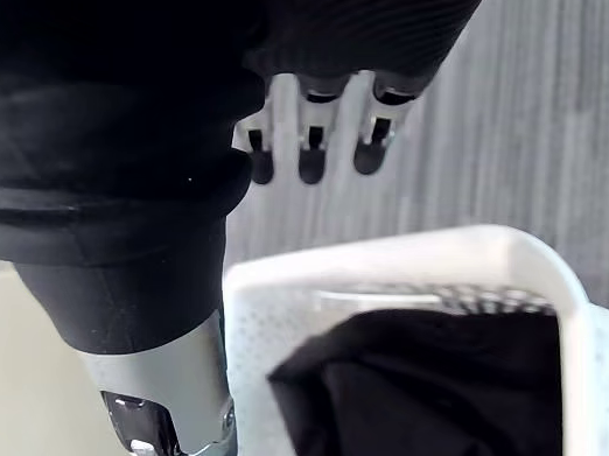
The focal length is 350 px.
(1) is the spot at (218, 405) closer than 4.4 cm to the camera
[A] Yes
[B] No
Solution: B
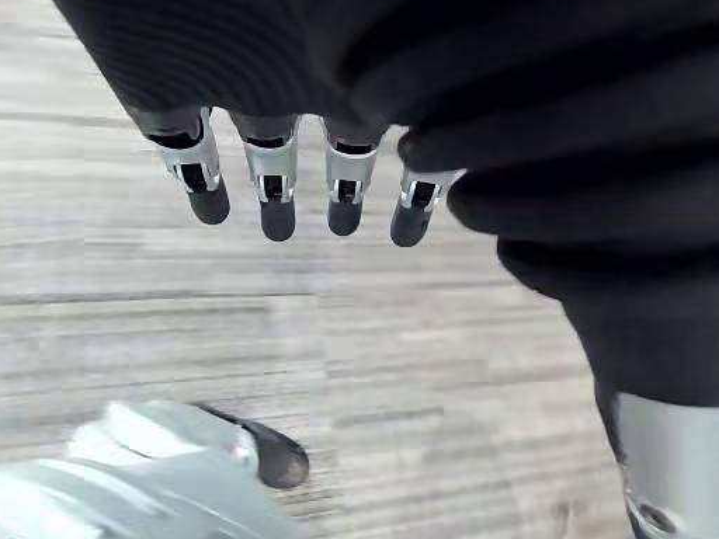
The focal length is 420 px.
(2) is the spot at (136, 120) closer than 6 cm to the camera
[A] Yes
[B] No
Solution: B
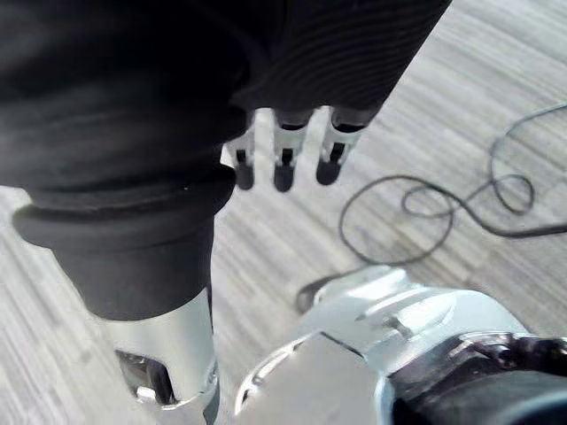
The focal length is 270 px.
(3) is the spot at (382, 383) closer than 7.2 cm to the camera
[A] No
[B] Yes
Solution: A
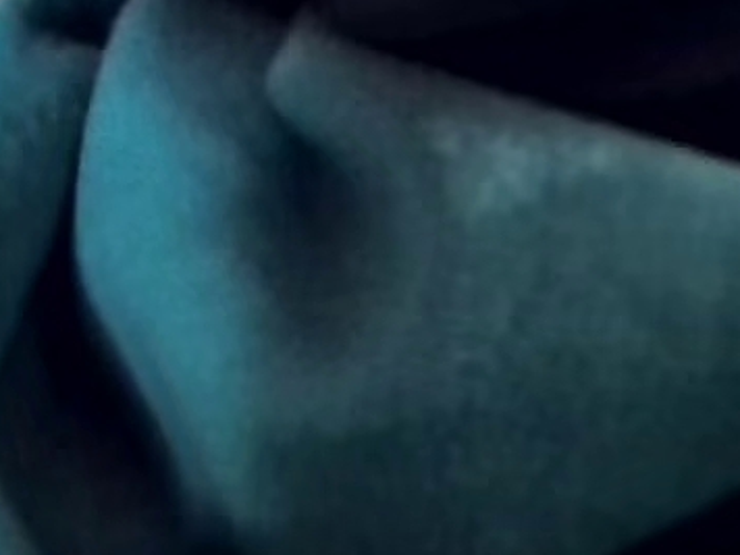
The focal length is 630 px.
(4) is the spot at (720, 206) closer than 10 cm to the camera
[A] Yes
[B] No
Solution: A
